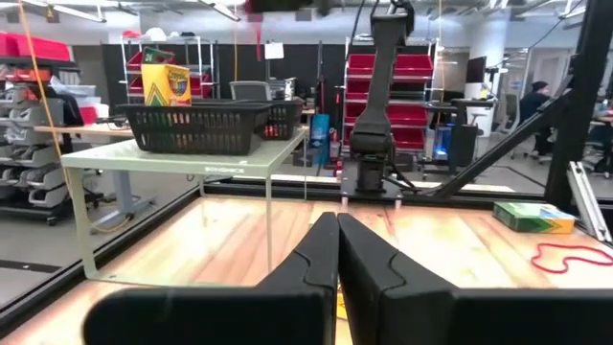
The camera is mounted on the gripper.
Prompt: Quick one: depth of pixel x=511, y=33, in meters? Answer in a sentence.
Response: The camera sees pixel x=511, y=33 at a depth of 3.813 m.

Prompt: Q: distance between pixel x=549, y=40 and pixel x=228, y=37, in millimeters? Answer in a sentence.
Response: The distance from pixel x=549, y=40 to pixel x=228, y=37 is 4060 mm.

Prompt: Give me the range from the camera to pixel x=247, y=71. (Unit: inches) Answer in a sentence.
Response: The estimated depth of pixel x=247, y=71 from the camera is 148.2 in.

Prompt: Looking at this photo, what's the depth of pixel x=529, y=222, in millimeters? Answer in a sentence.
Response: Pixel x=529, y=222 sits 519 mm from the camera.

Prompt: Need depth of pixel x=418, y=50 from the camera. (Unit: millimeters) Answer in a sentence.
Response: Pixel x=418, y=50 appears at a camera distance of 3706 mm.

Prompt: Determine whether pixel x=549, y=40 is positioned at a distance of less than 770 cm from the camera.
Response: Yes.

